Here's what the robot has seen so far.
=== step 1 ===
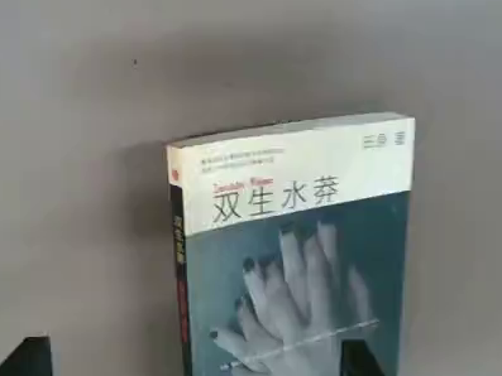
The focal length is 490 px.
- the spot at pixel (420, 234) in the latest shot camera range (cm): 37.0
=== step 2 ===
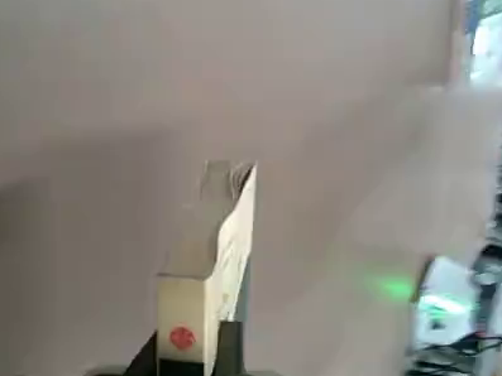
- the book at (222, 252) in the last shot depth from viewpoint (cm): 12.3
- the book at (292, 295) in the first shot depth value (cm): 32.1
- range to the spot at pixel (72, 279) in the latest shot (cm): 33.5
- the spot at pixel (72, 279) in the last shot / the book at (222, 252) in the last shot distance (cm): 24.8
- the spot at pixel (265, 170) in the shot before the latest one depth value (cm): 28.5
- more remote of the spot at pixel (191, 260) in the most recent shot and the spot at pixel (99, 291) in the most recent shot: spot at pixel (99, 291) in the most recent shot
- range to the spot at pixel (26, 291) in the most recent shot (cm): 30.7
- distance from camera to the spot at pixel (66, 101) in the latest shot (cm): 30.4
